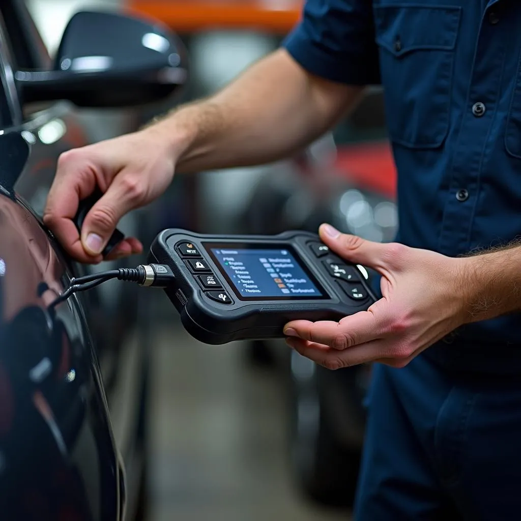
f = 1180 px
(1) Can you tell if the diagnostic scanner is closer to the camera than the mirror housing?
A: No
B: Yes
Solution: B: Yes
(2) What's the straight distance from the spot at x=51, y=432 over to the diagnostic scanner seen at x=256, y=283?
A: 61.3 centimeters
B: 28.6 centimeters
C: 13.3 centimeters
Solution: B: 28.6 centimeters
(3) How far do you reckon the black diagnostic cable seen at x=122, y=275 is from the mirror housing seen at x=108, y=64?
A: 68.1 centimeters
B: 43.7 centimeters
Solution: B: 43.7 centimeters
